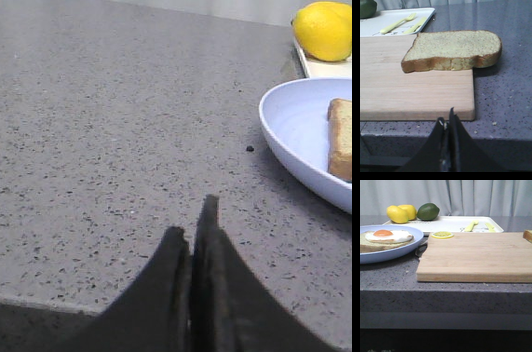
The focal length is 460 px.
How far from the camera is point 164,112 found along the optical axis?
37.2 centimetres

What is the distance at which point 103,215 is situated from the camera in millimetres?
244

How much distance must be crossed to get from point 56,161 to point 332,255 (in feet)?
0.560

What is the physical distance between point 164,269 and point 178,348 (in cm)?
2.0

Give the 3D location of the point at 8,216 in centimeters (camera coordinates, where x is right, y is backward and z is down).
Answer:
(-8.4, -23.7, 2.0)

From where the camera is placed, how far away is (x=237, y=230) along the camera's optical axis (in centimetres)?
24.3

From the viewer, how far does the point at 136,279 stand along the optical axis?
0.303 ft

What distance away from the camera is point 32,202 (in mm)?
249

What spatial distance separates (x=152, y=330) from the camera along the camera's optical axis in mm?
71

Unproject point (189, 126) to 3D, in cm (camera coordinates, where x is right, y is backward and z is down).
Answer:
(1.1, -35.4, -3.9)

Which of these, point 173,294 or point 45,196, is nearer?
point 173,294

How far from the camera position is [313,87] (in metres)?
0.382

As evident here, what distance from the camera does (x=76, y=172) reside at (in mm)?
279

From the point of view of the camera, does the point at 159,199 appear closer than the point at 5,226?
No

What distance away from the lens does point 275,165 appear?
311mm

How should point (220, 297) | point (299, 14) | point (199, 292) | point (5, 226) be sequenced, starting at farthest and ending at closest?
1. point (299, 14)
2. point (5, 226)
3. point (199, 292)
4. point (220, 297)

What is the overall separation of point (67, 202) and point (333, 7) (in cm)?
47.6

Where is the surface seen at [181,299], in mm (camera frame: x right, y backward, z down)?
(1, -94, 25)

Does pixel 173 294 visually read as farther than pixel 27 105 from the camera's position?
No

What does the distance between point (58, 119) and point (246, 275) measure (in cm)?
27.4

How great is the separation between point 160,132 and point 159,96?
74 millimetres

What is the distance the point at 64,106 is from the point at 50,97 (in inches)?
0.87

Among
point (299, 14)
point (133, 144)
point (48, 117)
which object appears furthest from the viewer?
point (299, 14)
